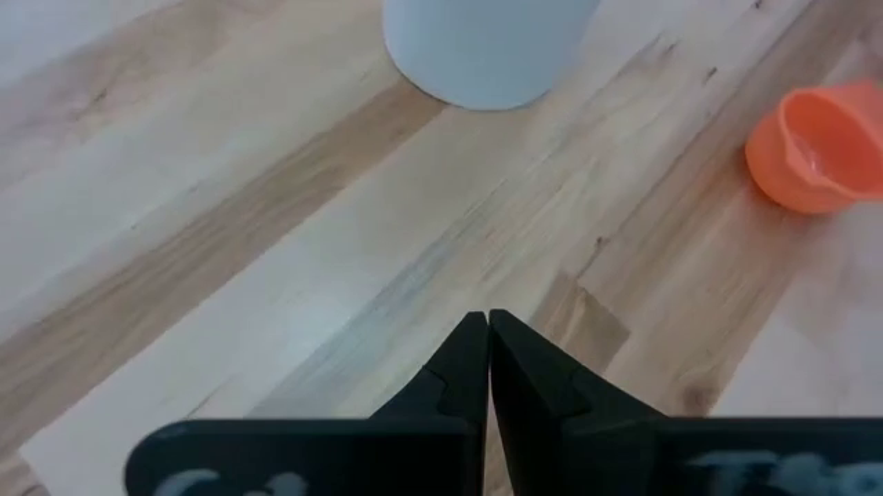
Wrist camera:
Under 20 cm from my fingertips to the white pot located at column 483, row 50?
yes
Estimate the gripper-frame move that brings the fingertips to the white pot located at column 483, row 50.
0.5 cm right, 7.1 cm up and 10.4 cm forward
